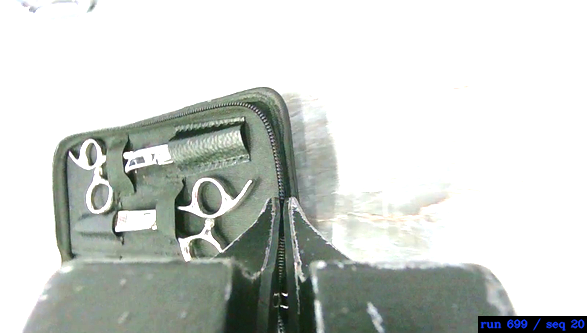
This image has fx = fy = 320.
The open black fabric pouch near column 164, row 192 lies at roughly 8 inches from the camera.
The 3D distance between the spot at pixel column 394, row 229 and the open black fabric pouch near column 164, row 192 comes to 5 inches.
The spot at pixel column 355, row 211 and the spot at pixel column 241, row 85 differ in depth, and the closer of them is the spot at pixel column 355, row 211.
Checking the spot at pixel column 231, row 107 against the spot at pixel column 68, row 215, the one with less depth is the spot at pixel column 231, row 107.
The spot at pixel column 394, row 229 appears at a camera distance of 6 inches.
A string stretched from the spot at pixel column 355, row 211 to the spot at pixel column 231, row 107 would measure 3 inches.
